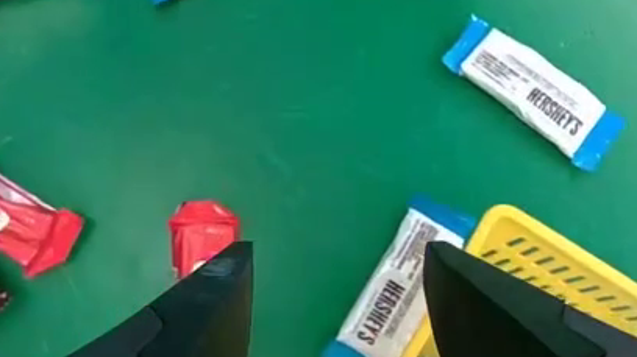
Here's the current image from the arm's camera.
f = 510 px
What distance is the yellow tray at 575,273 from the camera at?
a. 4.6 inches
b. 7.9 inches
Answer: b. 7.9 inches
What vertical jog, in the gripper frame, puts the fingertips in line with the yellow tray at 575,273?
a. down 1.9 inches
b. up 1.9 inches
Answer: a. down 1.9 inches
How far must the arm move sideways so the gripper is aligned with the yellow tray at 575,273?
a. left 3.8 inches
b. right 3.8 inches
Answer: b. right 3.8 inches
